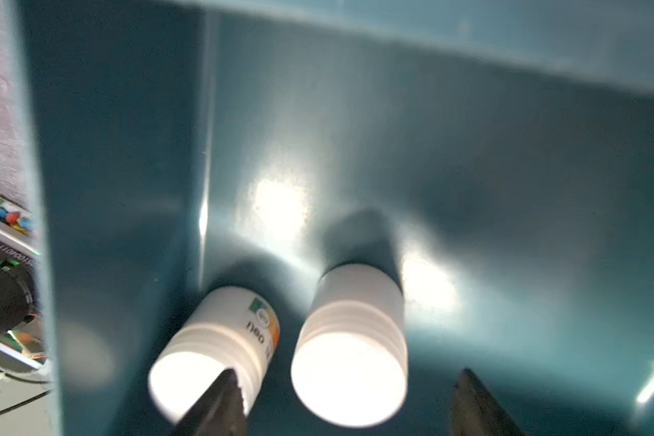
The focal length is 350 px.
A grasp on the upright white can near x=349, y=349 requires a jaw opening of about 3.4cm.
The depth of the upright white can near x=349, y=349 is 10.2cm.
